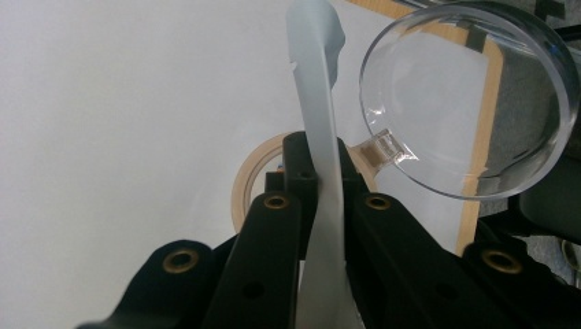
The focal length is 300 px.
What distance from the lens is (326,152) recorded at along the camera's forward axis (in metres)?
0.093

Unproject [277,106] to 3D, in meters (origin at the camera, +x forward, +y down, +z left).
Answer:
(0.268, -0.053, 0.012)

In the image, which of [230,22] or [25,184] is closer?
[25,184]

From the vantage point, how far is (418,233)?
0.067 metres

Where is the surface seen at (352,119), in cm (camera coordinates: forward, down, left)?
(27.9, -4.2, -5.8)

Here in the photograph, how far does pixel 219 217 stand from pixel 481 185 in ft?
0.604

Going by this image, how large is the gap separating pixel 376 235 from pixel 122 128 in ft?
0.801

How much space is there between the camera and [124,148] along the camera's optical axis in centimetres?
24.3

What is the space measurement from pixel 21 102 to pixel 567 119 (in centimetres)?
34.0

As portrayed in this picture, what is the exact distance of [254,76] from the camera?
271 mm

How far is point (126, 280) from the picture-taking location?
223mm

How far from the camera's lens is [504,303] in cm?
5.4

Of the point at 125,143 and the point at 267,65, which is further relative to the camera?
the point at 267,65

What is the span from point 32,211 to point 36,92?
98 millimetres

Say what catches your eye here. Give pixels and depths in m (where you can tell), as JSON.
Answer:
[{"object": "tan tape roll", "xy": [247, 176], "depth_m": 0.157}, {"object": "clear round lid", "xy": [472, 103]}]

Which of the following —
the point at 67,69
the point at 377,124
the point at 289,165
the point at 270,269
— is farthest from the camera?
the point at 67,69

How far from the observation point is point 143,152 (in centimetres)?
24.4

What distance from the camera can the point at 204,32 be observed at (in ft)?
0.898
